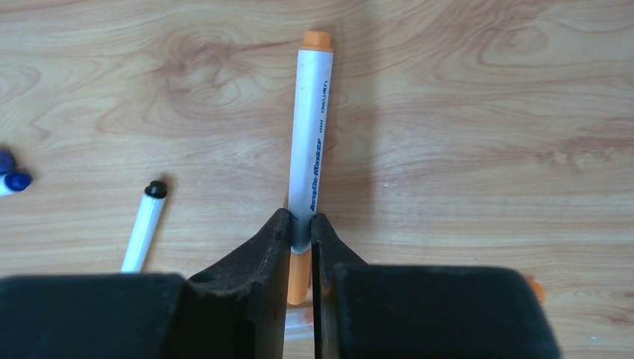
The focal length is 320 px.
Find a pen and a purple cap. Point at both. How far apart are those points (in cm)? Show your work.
Pen: at (311, 85), depth ≈ 11.9 cm
Purple cap: at (19, 179), depth ≈ 15.3 cm
Offset in the image plane ≈ 14.6 cm
Depth offset = 15.3 − 11.9 = 3.4 cm
Total distance = √(offset in the image plane² + depth offset²) = √(14.6² + 3.4²) = 15.0 cm
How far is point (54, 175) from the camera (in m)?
0.16
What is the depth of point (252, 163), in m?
0.14
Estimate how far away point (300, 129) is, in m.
0.12
